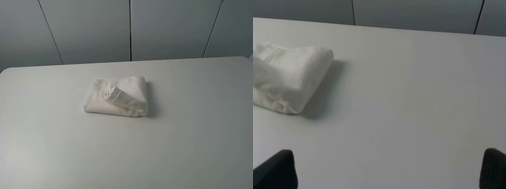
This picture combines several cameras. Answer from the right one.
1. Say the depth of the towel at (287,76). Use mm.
approximately 466 mm
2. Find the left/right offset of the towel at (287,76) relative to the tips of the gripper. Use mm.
left: 171 mm
